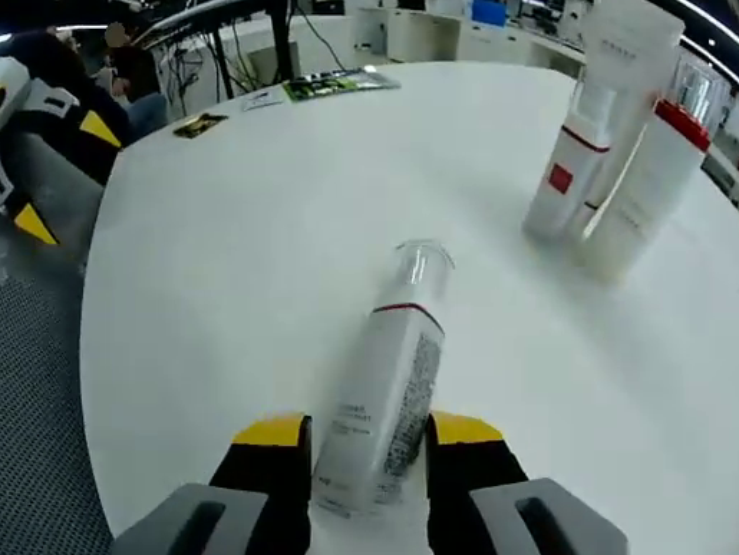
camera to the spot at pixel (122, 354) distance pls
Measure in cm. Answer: 13.3 cm
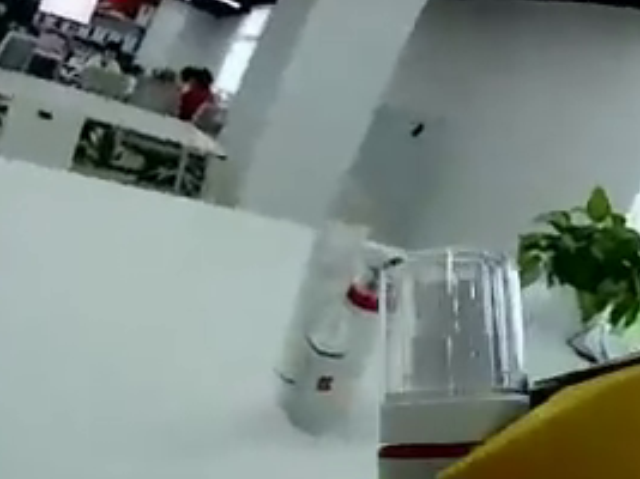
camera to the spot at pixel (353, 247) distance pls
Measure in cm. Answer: 45.6 cm
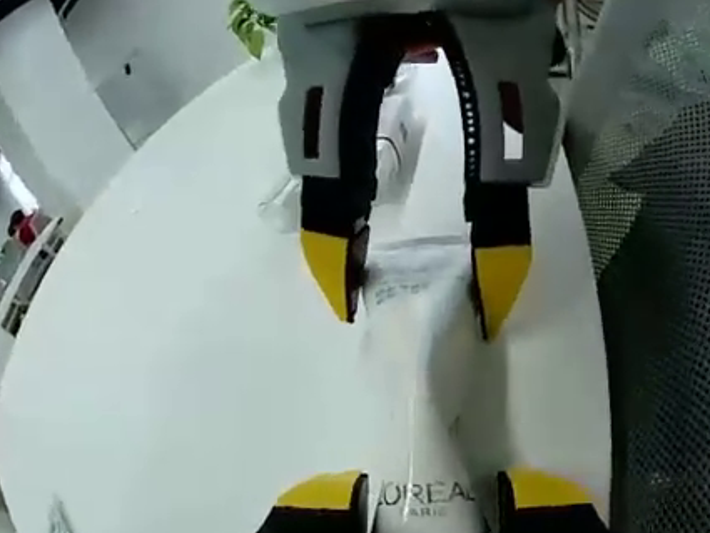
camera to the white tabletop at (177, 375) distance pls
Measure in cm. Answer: 20.6 cm
